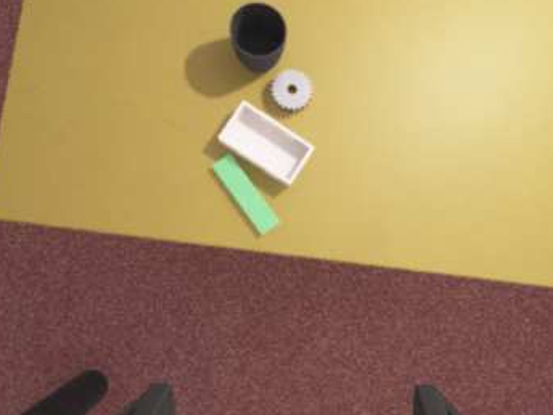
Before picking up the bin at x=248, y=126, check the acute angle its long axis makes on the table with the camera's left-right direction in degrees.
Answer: 33
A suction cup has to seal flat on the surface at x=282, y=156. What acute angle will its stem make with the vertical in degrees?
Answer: 0
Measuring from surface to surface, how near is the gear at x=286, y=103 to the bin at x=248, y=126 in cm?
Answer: 2.0
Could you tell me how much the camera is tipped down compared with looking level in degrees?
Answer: 84
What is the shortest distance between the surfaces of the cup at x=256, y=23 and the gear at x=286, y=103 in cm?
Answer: 0.9
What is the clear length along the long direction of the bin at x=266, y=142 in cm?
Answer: 8.5
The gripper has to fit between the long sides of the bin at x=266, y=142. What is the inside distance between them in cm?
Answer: 4.3
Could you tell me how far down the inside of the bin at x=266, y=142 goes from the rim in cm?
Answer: 1.7
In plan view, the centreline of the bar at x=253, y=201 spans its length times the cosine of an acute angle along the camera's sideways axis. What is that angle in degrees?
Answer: 54
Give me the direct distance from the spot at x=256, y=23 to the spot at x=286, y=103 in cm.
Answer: 9.5
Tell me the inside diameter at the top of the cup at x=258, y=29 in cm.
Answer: 5.6
